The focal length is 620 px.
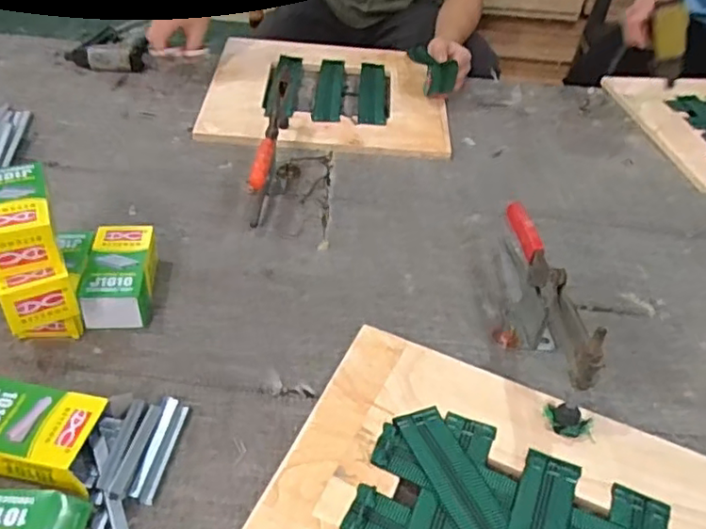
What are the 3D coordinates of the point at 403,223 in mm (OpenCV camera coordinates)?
(70, -57, 856)

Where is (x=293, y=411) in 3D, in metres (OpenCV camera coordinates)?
(-0.058, 0.143, 0.599)

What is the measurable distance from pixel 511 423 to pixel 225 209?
18.75 inches

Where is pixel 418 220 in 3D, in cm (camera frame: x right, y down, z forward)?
(9.2, -6.1, 86.4)

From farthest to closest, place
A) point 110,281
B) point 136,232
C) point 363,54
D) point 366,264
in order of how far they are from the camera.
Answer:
point 363,54 → point 366,264 → point 136,232 → point 110,281

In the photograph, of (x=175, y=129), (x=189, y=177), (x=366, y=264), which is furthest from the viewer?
(x=175, y=129)

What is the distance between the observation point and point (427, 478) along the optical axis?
535 millimetres

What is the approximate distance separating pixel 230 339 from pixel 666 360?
48.0 cm

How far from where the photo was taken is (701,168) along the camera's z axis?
1007mm

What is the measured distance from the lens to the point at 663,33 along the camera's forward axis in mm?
1020

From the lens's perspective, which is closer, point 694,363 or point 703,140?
point 694,363

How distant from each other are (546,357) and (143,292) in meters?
0.442

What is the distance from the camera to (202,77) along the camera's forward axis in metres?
1.146

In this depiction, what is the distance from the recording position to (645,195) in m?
0.968

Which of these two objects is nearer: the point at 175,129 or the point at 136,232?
the point at 136,232

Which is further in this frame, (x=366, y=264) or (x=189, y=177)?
(x=189, y=177)

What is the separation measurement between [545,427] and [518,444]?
3.3 cm

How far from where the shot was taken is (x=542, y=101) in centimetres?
119.5

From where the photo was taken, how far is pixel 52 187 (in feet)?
2.702

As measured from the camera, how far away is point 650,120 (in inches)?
44.41

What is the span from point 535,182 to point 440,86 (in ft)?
0.819

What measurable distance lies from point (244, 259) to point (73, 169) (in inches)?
12.23

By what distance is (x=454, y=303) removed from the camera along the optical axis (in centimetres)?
73.6
